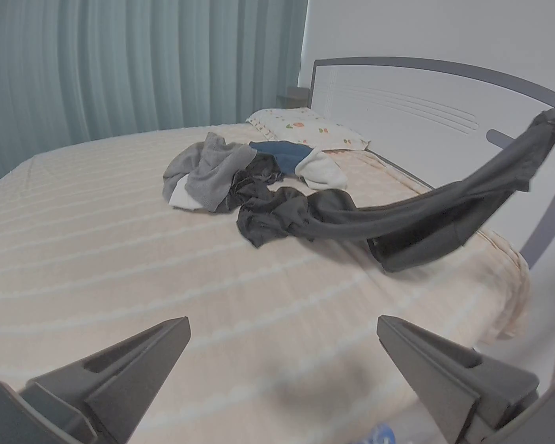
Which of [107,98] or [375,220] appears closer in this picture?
[375,220]

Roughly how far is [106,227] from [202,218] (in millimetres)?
226

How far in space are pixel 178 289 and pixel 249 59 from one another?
1.665 metres

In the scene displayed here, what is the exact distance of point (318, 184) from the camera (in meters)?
0.559

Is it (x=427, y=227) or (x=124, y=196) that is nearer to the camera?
(x=427, y=227)

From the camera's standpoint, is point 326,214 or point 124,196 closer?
point 326,214

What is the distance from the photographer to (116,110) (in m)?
1.150

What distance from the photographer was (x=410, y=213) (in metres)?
0.263

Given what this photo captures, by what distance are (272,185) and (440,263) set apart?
46.2 cm

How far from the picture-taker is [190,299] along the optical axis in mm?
277

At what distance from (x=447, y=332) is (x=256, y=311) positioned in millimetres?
302

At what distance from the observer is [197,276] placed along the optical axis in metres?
0.310

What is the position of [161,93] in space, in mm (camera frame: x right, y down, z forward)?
(-842, -924, 1207)

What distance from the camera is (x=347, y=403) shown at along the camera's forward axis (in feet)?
0.585

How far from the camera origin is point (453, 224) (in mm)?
224

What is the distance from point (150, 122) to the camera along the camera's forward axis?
130.0 centimetres

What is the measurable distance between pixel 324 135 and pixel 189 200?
66.2 cm

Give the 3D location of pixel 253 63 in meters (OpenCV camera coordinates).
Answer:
(-0.186, -1.214, 1.321)

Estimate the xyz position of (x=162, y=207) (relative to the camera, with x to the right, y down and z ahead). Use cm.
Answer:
(-27.5, -3.6, 45.2)

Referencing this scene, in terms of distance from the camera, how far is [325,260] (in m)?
0.357

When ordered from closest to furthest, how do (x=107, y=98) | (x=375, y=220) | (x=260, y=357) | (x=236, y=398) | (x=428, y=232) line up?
1. (x=236, y=398)
2. (x=260, y=357)
3. (x=428, y=232)
4. (x=375, y=220)
5. (x=107, y=98)

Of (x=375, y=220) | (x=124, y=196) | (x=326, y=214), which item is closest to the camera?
(x=375, y=220)

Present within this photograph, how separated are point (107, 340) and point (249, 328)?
19.8cm
